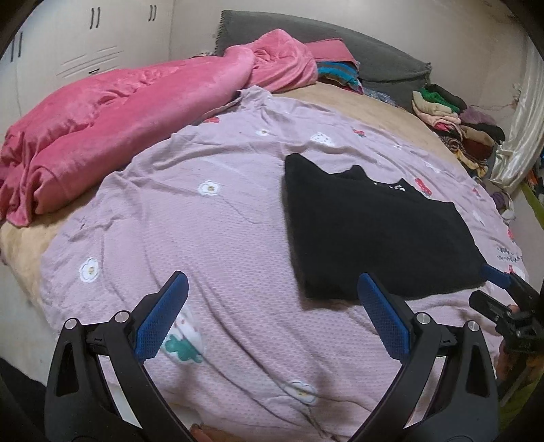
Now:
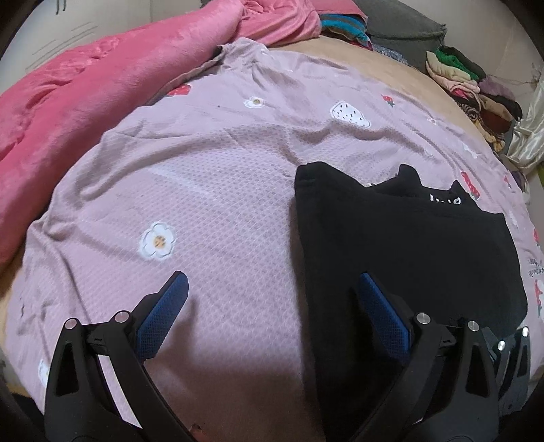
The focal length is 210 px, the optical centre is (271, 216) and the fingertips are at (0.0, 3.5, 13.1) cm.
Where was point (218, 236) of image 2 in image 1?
[244, 188]
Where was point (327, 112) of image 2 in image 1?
[308, 138]
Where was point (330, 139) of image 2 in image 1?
[307, 151]
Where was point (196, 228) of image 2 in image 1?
[232, 184]
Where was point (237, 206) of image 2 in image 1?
[254, 176]
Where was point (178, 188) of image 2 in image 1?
[220, 168]
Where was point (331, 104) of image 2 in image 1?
[311, 134]
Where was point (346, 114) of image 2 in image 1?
[321, 140]
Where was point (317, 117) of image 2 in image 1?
[300, 140]
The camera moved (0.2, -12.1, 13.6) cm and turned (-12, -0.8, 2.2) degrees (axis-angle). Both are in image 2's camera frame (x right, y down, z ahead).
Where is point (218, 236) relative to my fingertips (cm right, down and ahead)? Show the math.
Same point in image 1: (244, 188)
Lens distortion: small
Corrected for the turn = (244, 188) rotated by (12, 0.8, -2.2) degrees = (244, 142)
Disparity in y = 142 − 236 = -94 px
Pixels from centre = 142 − 216 = -74 px
Depth = (focal length × move down − pixels from centre × move ahead) / disparity = (210 × (-12.1) − (-74) × 13.6) / (-94) = (-2541 − (-1006.4)) / (-94) = -1534.6 / (-94) = 16.3 cm
Right of the camera = (x − centre x) × depth / focal length = (218 − 271) × 16.3 / 210 = -4.1 cm
Down from the camera = (y − centre y) × depth / focal length = (236 − 216) × 16.3 / 210 = 1.6 cm
Offset = (right, down, depth) − fingertips = (-4.1, 1.6, 16.3) − (0.0, 3.5, 13.1) = (-4.1, -1.9, 3.2) cm
Between the fingers? no
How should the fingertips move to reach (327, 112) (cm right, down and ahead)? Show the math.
Same point in image 1: (308, 138)
Lens distortion: too large to triangulate
Depth by eye ≈ 25.5 cm
Right of the camera ≈ 7.7 cm
Down from the camera ≈ -14.2 cm
Offset = (right, down, depth) − fingertips = (7.7, -14.2, 25.5) − (0.0, 3.5, 13.1) = (7.7, -17.7, 12.4) cm
Between the fingers? no
